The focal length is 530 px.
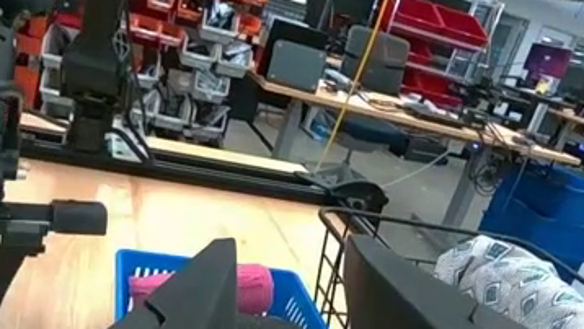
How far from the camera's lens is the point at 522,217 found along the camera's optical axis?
305.3 cm

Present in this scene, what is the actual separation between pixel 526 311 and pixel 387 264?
0.326m

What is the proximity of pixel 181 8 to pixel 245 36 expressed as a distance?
0.299 meters

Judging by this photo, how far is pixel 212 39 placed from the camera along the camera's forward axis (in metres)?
2.241

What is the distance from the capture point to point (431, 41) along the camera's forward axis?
144.27 inches

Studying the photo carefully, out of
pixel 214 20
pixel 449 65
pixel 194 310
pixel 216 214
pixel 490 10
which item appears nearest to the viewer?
pixel 194 310

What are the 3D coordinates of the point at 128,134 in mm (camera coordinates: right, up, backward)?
(-231, 42, -720)

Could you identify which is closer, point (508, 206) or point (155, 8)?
point (155, 8)

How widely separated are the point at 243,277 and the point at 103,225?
0.131m

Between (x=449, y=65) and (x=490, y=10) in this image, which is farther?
(x=490, y=10)

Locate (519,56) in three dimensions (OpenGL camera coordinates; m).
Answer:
(2.078, 0.999, -5.060)

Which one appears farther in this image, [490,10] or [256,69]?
[490,10]

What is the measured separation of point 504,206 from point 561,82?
2249mm

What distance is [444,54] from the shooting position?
12.089ft

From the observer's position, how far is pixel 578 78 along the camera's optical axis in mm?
4853

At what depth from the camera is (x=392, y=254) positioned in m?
0.097

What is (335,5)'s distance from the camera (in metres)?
4.419

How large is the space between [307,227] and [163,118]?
176.7 centimetres

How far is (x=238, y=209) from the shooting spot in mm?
695

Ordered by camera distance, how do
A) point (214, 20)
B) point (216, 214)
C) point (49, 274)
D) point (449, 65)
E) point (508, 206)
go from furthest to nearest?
point (449, 65)
point (508, 206)
point (214, 20)
point (216, 214)
point (49, 274)

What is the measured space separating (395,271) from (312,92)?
7.653ft

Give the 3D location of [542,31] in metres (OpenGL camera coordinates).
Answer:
(2.285, 1.224, -5.070)

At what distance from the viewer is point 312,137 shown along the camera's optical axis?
345.0 centimetres
